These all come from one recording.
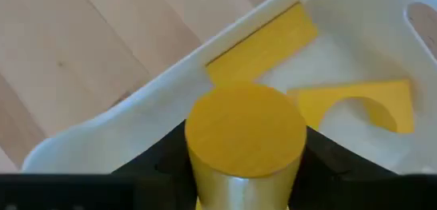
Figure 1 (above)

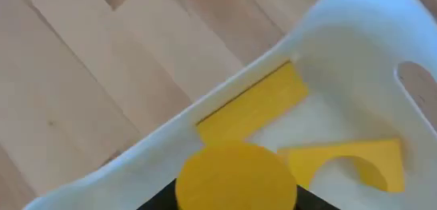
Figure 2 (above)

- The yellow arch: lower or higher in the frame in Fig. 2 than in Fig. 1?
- lower
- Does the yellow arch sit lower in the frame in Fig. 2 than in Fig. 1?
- yes
